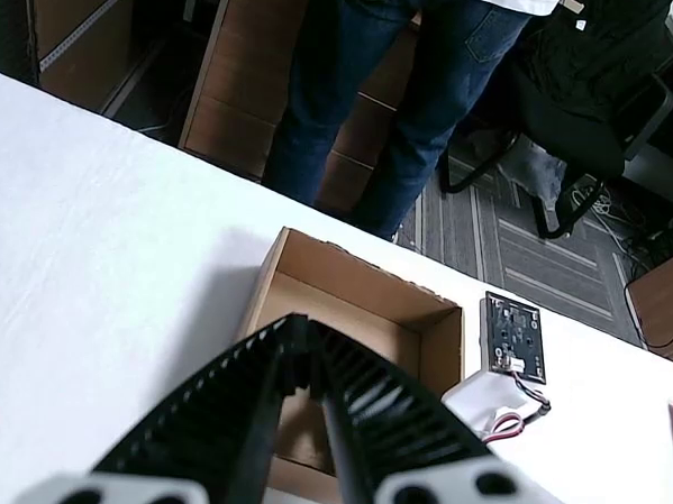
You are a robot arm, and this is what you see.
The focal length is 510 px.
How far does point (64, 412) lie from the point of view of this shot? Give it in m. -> Roughly 0.296 metres.
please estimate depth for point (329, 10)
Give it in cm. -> 84.9 centimetres or so.
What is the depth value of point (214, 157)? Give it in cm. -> 143.0 centimetres.
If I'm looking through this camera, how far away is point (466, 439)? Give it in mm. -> 86 millimetres, roughly.
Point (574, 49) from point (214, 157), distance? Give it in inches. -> Roughly 48.0 inches in a straight line.
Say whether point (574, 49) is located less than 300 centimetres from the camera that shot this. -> Yes
